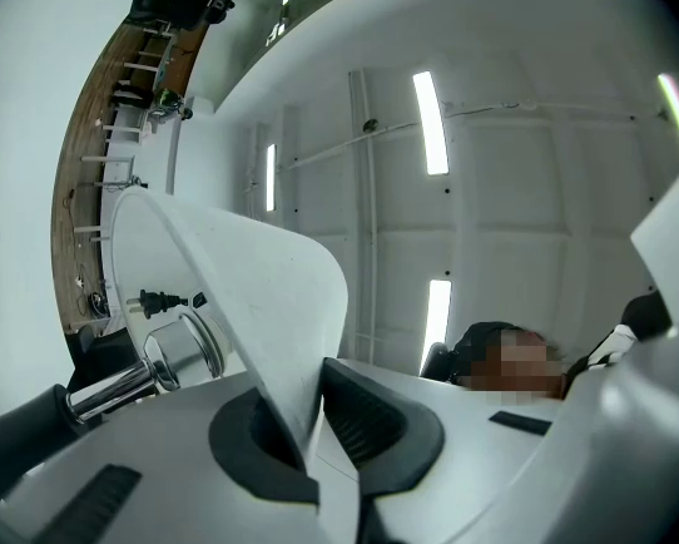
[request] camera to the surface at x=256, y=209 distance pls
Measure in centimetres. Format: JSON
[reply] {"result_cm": 384.4}
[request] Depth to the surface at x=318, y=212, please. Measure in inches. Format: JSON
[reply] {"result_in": 130.0}
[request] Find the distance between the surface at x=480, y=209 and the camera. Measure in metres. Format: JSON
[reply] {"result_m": 2.121}
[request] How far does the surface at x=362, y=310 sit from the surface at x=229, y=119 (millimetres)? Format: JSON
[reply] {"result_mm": 5036}
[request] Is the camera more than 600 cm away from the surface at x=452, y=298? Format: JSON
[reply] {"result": false}
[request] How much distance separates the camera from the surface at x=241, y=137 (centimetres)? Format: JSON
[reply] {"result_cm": 349.0}
